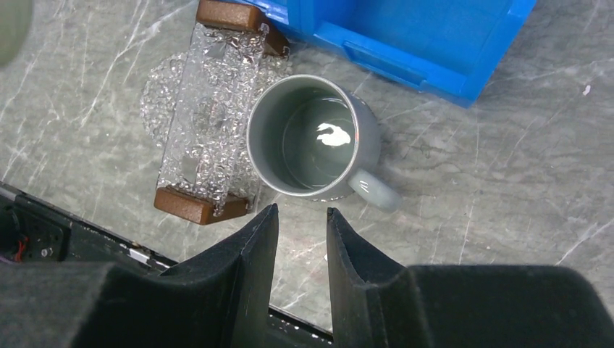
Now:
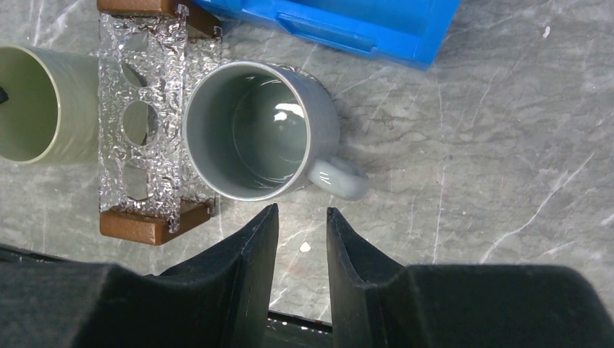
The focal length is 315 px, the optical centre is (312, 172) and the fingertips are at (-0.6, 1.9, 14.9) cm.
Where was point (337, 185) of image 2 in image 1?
[374, 194]
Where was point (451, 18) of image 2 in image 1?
[496, 67]
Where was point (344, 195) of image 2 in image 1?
[378, 204]
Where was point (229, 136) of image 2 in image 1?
[280, 141]
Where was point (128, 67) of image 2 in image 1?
[205, 70]
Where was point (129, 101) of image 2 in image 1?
[203, 96]
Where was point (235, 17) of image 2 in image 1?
[304, 40]
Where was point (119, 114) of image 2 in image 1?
[191, 106]
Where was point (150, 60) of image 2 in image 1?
[223, 67]
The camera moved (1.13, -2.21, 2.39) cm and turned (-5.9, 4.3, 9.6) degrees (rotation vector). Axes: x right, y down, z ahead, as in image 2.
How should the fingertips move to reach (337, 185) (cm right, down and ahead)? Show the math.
In image 1: (374, 194)
Lens distortion: small
With the camera's turn undone = (374, 194) rotated by (5.9, -4.3, -9.6) degrees = (350, 153)
Disparity in y = 153 − 185 = -32 px
Pixels from centre = 153 − 172 = -19 px
Depth = (focal length × move down − pixels from centre × move ahead) ÷ disparity = (315 × (-2.21) − (-19) × 2.39) ÷ (-32) = (-696.15 − (-45.41)) ÷ (-32) = -650.74 ÷ (-32) = 20.3 cm
Right of the camera = (x − centre x) × depth ÷ focal length = (337 − 312) × 20.3 ÷ 315 = 1.6 cm
Down from the camera = (y − centre y) × depth ÷ focal length = (185 − 172) × 20.3 ÷ 315 = 0.8 cm
Offset = (right, down, depth) − fingertips = (1.6, 0.8, 20.3) − (-0.6, 1.9, 14.9) = (2.2, -1.1, 5.4) cm
Between the fingers? no
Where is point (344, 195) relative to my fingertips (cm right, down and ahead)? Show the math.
In image 1: (378, 204)
Lens distortion: small
With the camera's turn undone = (378, 204) rotated by (5.9, -4.3, -9.6) degrees = (355, 162)
Disparity in y = 162 − 195 = -33 px
Pixels from centre = 162 − 172 = -10 px
Depth = (focal length × move down − pixels from centre × move ahead) ÷ disparity = (315 × (-2.21) − (-10) × 2.39) ÷ (-33) = (-696.15 − (-23.9)) ÷ (-33) = -672.25 ÷ (-33) = 20.4 cm
Right of the camera = (x − centre x) × depth ÷ focal length = (344 − 312) × 20.4 ÷ 315 = 2.1 cm
Down from the camera = (y − centre y) × depth ÷ focal length = (195 − 172) × 20.4 ÷ 315 = 1.5 cm
Offset = (right, down, depth) − fingertips = (2.1, 1.5, 20.4) − (-0.6, 1.9, 14.9) = (2.7, -0.4, 5.5) cm
Between the fingers? no
